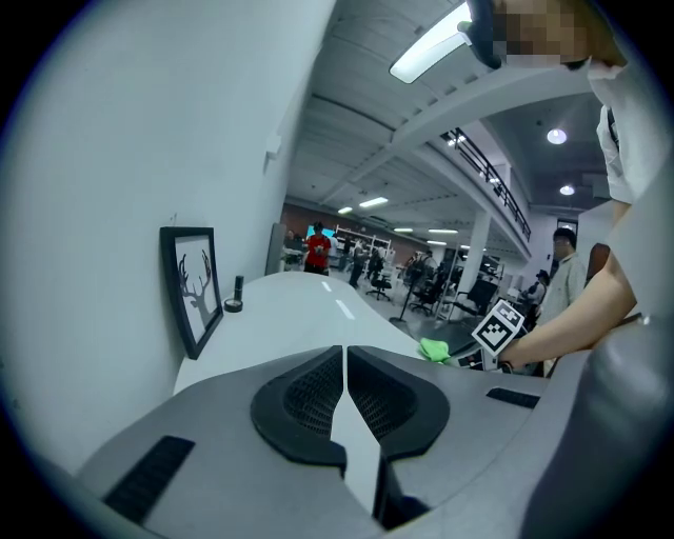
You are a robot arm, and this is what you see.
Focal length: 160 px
What's the depth of the point at column 328, row 364 in this frame, in metres? Number only. -> 0.08
Which one is farther, camera-wise: the point at column 370, row 176 or the cloth near column 432, row 346? -> point at column 370, row 176
Identify whichever of the point at column 392, row 196 and the point at column 407, row 222 lies farther from the camera. -> point at column 407, row 222
Which of these two is further from the camera: the point at column 310, row 291, the point at column 376, row 270? -> point at column 376, row 270
Camera-to-point at column 389, row 153 range, in metres? Number only. -> 1.82
Let me check the distance from the point at column 370, row 176 to the cloth near column 432, row 346. In metres, please. Number only. -> 3.44
